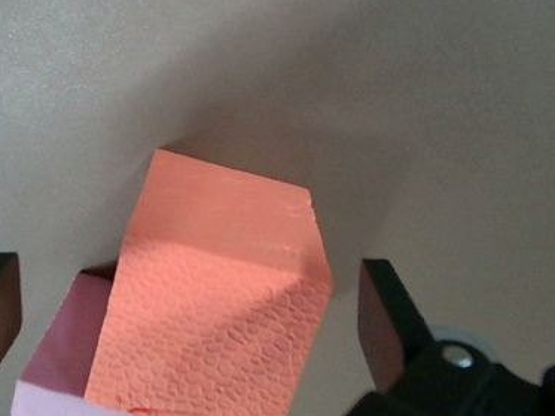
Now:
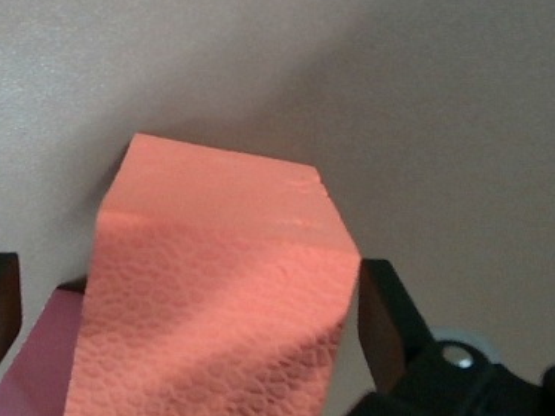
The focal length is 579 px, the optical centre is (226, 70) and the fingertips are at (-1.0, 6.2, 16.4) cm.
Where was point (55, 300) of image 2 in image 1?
[80, 283]
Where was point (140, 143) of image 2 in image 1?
[160, 160]
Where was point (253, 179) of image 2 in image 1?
[254, 201]
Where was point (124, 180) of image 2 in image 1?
[144, 199]
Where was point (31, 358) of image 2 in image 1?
[61, 332]
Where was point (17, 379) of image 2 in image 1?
[48, 349]
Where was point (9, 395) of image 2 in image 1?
[42, 363]
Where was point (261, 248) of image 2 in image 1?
[253, 270]
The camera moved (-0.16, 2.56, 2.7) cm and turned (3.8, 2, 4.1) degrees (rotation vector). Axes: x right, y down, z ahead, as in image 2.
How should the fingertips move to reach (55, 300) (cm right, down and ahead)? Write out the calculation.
Same point in image 1: (80, 283)
Lens distortion: small
Corrected for the turn = (80, 283) rotated by (-3.8, -2, -4.1) degrees = (72, 341)
Disparity in y = 341 - 300 = 41 px
Pixels from centre = 341 - 70 = 271 px
Depth = (focal length * move down - pixels from centre * move ahead) / disparity = (579 * 2.56 - 271 * 2.7) / 41 = (1482.24 - 731.7) / 41 = 750.54 / 41 = 18.3 cm
Right of the camera = (x - centre x) * depth / focal length = (55 - 226) * 18.3 / 579 = -5.4 cm
Down from the camera = (y - centre y) * depth / focal length = (300 - 70) * 18.3 / 579 = 7.3 cm
Offset = (right, down, depth) - fingertips = (-5.4, 7.3, 18.3) - (-1.0, 6.2, 16.4) = (-4.4, 1.1, 1.9) cm
Between the fingers? no
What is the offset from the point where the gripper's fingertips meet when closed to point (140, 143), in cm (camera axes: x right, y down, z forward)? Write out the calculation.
Same point in image 1: (160, 160)
Lens distortion: small
Corrected for the turn = (160, 160) rotated by (-3.8, -2, -4.1) degrees = (147, 206)
Disparity in y = 206 - 143 = 63 px
Pixels from centre = 206 - 70 = 136 px
Depth = (focal length * move down - pixels from centre * move ahead) / disparity = (579 * 2.56 - 136 * 2.7) / 63 = (1482.24 - 367.2) / 63 = 1115.04 / 63 = 17.7 cm
Right of the camera = (x - centre x) * depth / focal length = (140 - 226) * 17.7 / 579 = -2.6 cm
Down from the camera = (y - centre y) * depth / focal length = (143 - 70) * 17.7 / 579 = 2.2 cm
Offset = (right, down, depth) - fingertips = (-2.6, 2.2, 17.7) - (-1.0, 6.2, 16.4) = (-1.6, -4.0, 1.3) cm
Between the fingers? no
